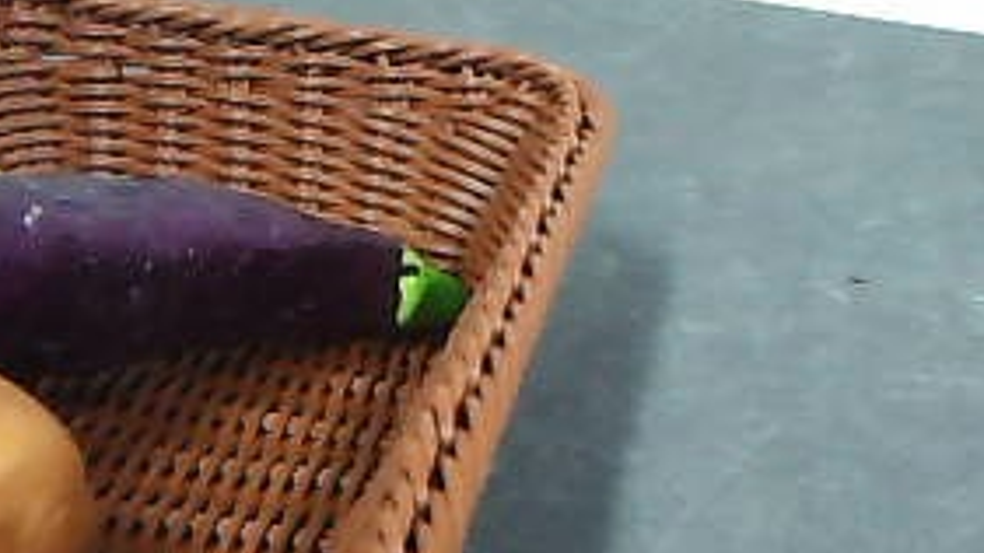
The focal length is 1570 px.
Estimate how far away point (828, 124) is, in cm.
59.7
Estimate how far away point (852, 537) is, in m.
0.37
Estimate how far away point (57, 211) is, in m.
0.29
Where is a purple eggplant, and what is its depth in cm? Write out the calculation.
Position in the image: (36, 274)
Opposite edges: (108, 176), (108, 365)
Size in pixels = 365 - 176 = 189 px
True size ~ 3.7 cm
Depth = focal length * true size / size in pixels = 1570 * 3.7 / 189 = 30.7 cm
